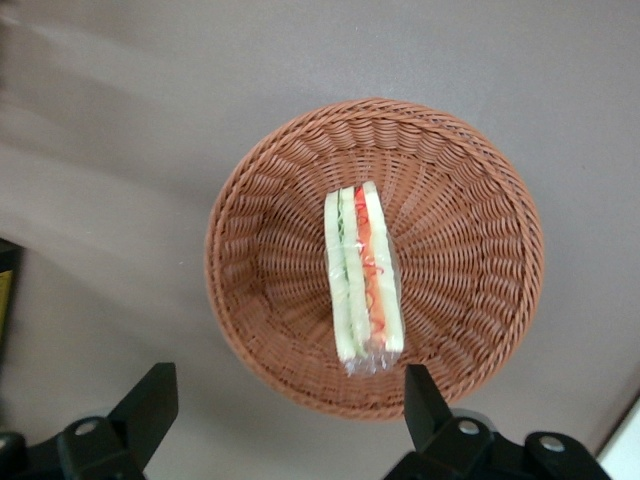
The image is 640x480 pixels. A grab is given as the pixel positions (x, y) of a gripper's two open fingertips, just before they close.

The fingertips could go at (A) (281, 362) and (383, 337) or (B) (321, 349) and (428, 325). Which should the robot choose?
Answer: B

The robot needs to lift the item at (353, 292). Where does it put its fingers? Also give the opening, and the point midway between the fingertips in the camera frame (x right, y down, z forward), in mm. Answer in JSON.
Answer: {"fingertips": [[316, 280], [407, 259]], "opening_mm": 73, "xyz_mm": [30, 20, 305]}

